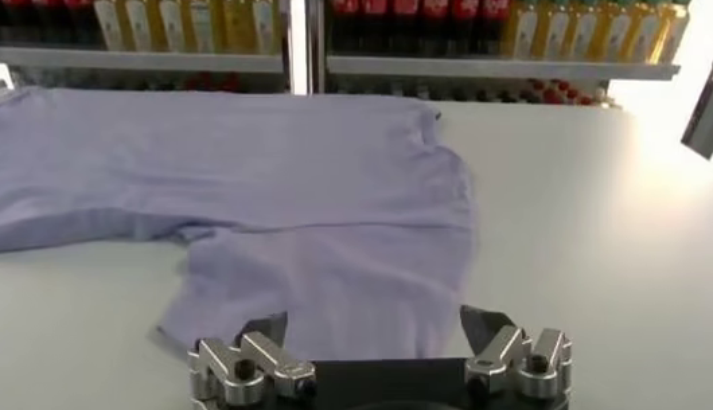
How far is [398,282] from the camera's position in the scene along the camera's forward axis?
0.954 feet

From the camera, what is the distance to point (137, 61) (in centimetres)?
108.9

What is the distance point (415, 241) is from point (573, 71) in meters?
0.974

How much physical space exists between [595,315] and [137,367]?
0.895 feet

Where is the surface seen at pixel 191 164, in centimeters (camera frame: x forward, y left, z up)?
(44.1, 16.1, 3.9)

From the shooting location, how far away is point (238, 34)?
3.579 ft

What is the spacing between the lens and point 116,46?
1095mm

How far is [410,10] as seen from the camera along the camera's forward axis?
3.483 ft

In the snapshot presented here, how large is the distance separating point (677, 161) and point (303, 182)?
0.403 meters

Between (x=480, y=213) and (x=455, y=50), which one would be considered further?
(x=455, y=50)

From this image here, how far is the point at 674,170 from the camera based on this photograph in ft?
1.500

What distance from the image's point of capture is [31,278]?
0.295m

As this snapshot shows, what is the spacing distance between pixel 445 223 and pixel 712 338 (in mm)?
187

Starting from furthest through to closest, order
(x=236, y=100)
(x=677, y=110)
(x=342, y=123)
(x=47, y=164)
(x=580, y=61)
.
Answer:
(x=677, y=110), (x=580, y=61), (x=236, y=100), (x=342, y=123), (x=47, y=164)

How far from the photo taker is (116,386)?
8.93 inches

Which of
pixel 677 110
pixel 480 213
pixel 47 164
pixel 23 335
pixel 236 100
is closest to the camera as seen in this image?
pixel 23 335

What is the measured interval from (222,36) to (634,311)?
1072mm

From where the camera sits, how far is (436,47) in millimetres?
1106

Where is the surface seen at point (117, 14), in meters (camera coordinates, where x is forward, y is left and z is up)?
(1.062, 0.555, 0.443)

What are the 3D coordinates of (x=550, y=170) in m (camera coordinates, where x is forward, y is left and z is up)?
(0.451, -0.198, 0.035)

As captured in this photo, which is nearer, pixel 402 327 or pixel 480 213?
pixel 402 327

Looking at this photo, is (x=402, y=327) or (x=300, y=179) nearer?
(x=402, y=327)

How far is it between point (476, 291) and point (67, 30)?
1.201 m
